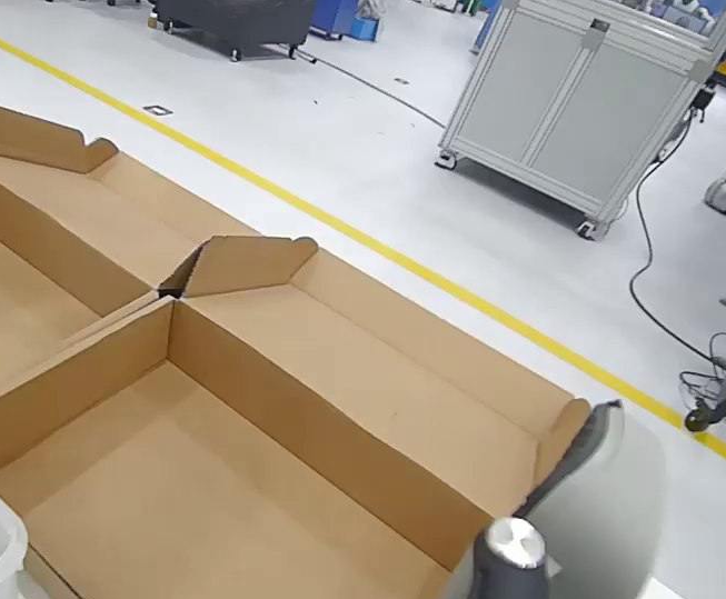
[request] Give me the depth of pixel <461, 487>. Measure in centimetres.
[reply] 37.7 centimetres.
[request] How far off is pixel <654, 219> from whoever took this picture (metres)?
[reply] 3.790 metres.
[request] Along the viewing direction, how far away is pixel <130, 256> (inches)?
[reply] 18.5 inches.
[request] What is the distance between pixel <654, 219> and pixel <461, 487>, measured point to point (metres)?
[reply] 3.872 metres.
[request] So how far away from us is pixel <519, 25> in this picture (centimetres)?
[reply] 297.6 centimetres.
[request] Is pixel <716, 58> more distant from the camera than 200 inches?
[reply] Nope.
